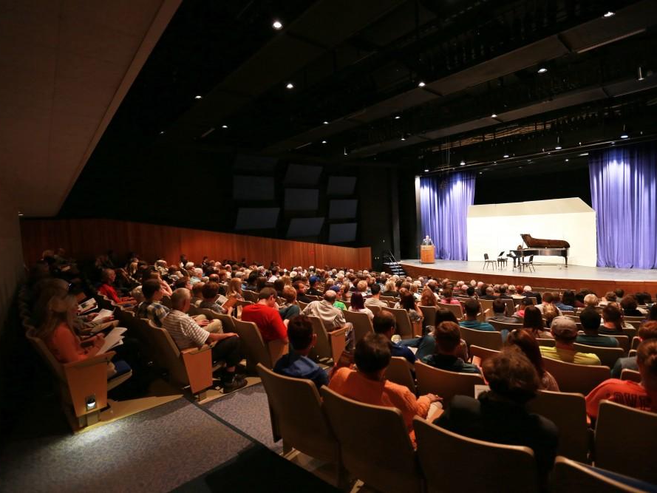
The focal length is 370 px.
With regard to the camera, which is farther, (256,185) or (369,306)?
(256,185)

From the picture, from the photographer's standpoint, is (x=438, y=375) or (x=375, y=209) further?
(x=375, y=209)

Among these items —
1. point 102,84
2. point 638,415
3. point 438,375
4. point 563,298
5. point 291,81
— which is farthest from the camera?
point 291,81

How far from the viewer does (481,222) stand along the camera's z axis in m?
17.8

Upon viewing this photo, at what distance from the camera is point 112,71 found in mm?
2818

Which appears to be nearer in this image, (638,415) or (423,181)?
(638,415)

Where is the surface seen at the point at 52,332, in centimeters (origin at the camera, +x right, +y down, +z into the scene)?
(-232, 72, 315)

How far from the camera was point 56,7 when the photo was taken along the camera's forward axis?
6.47 feet

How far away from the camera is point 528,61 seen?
22.6ft

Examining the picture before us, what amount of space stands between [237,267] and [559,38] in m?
8.79

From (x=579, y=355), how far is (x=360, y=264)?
44.7 feet

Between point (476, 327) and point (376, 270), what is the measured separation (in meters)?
13.5

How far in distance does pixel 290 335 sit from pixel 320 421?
635 millimetres

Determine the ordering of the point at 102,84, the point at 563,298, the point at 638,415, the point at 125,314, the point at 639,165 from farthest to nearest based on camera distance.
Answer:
the point at 639,165
the point at 563,298
the point at 125,314
the point at 102,84
the point at 638,415

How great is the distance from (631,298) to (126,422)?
21.7ft

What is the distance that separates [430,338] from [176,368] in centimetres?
256

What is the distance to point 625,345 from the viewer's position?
3.53m

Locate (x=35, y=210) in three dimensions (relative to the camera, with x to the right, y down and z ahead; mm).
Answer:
(-8359, -1032, 10672)

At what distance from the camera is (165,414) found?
338 centimetres

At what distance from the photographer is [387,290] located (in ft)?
26.7

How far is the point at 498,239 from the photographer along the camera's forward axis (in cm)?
1722

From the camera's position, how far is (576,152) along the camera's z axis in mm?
13221

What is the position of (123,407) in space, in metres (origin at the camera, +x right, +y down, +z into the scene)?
(-1.96, 1.55, 3.57)
